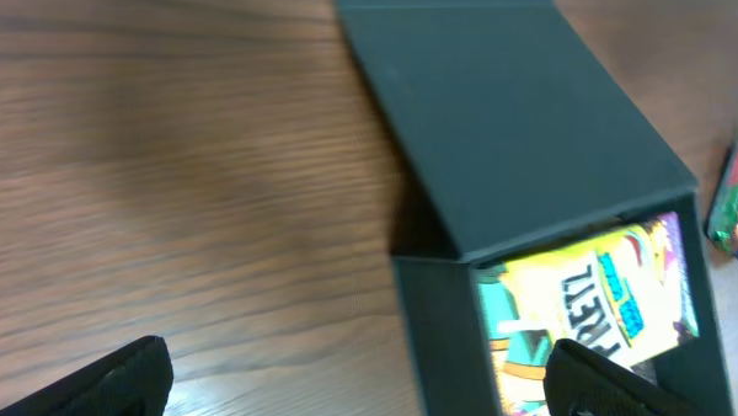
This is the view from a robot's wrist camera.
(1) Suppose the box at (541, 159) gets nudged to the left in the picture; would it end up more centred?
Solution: yes
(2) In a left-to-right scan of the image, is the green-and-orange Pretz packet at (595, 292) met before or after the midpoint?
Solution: after
